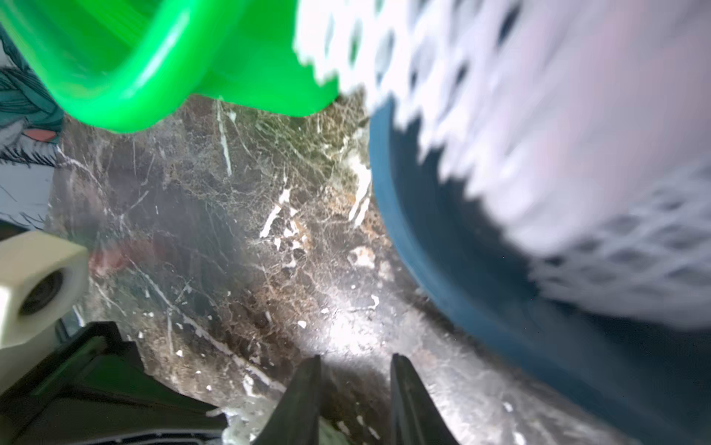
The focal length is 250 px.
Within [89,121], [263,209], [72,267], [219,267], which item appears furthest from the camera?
[219,267]

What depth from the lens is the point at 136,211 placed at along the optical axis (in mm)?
258

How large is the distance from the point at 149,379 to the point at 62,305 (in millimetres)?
58

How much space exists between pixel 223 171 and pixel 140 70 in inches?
5.45

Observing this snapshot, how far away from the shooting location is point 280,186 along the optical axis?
0.167 metres

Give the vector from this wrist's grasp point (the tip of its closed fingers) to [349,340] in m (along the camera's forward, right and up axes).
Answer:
(0.048, -0.002, -0.009)

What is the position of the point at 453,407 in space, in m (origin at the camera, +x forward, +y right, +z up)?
(0.117, 0.048, -0.079)

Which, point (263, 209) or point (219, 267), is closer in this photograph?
point (263, 209)

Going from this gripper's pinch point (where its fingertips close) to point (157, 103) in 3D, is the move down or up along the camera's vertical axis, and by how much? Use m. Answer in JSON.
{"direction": "up", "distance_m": 0.082}

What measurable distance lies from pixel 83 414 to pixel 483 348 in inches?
7.34

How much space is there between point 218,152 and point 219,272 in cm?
8.8

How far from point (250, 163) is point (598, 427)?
0.219 metres

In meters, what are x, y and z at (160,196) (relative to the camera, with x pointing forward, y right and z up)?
(0.236, -0.181, 0.028)

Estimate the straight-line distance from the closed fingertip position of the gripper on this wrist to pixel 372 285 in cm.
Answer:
4.8

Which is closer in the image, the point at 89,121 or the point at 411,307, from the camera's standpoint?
the point at 89,121

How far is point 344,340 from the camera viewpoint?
145 mm

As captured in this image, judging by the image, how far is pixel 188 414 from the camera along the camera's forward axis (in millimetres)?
131

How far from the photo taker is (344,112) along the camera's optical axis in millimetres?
144

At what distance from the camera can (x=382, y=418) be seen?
133 mm

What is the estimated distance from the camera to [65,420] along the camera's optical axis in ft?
0.367

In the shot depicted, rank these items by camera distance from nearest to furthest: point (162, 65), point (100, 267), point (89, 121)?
point (162, 65)
point (89, 121)
point (100, 267)

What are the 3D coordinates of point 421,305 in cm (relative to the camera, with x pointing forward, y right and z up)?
(12.4, 3.5, -3.6)

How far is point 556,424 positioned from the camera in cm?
10.0

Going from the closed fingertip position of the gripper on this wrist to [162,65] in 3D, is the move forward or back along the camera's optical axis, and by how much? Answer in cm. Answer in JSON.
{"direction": "back", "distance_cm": 3.5}

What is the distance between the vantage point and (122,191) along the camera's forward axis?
27.2 cm

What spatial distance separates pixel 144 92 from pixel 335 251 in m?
0.104

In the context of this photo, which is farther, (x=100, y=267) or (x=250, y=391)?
(x=100, y=267)
